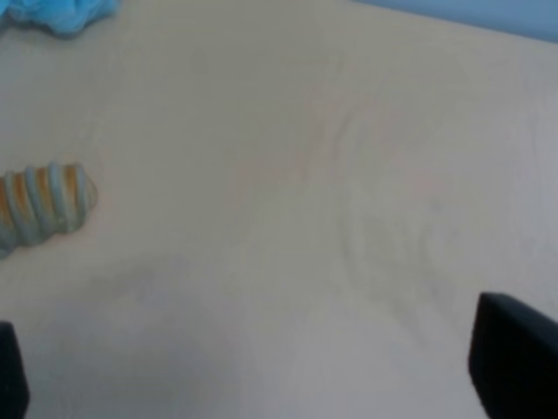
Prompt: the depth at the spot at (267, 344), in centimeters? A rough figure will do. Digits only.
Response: 38

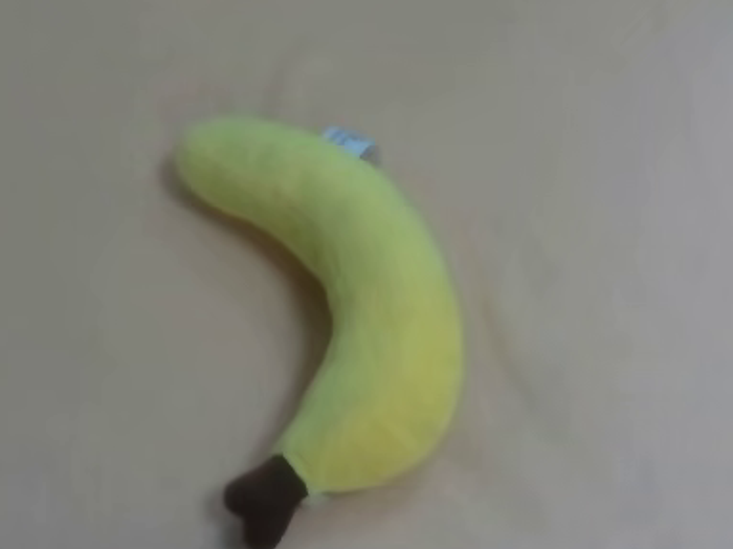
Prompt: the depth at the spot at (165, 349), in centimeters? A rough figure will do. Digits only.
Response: 43

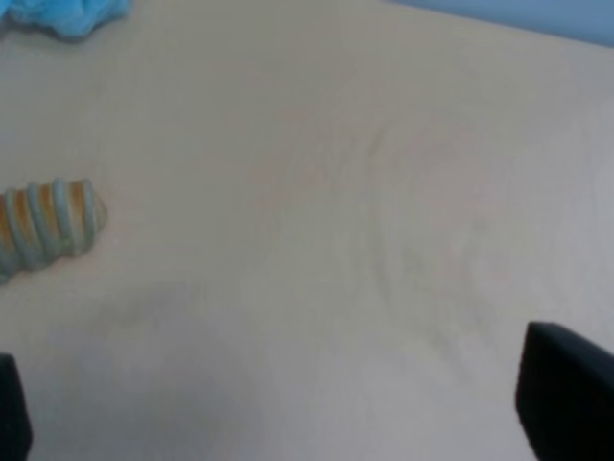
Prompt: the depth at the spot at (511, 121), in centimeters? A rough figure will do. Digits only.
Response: 52

